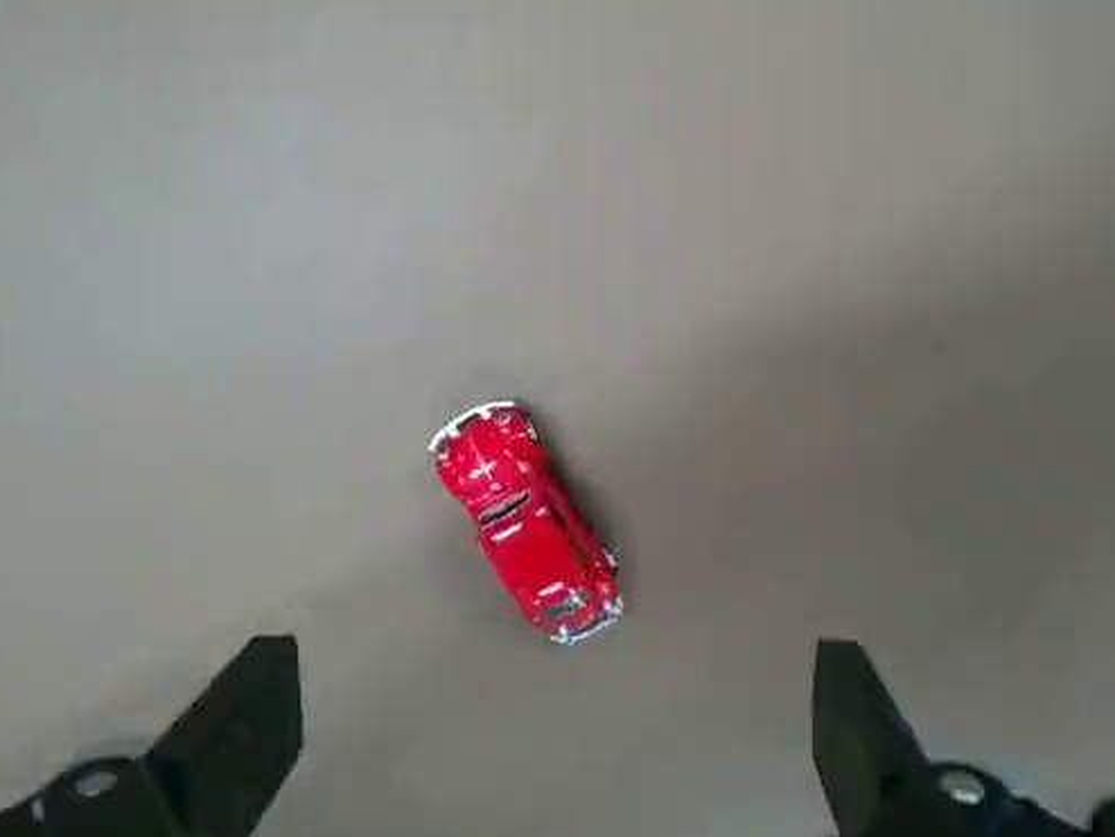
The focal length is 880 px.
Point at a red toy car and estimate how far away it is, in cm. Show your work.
Position in the image: (551, 560)
Edges: (463, 413), (594, 631)
Size in pixels = √((594 − 463)² + (631 − 413)²) = 254 px
Real size ≈ 11.6 cm
Depth = focal length × real size / size in pixels = 880 × 11.6 / 254 = 40.2 cm
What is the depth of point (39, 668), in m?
0.427
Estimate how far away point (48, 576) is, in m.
0.420
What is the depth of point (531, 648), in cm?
42.2
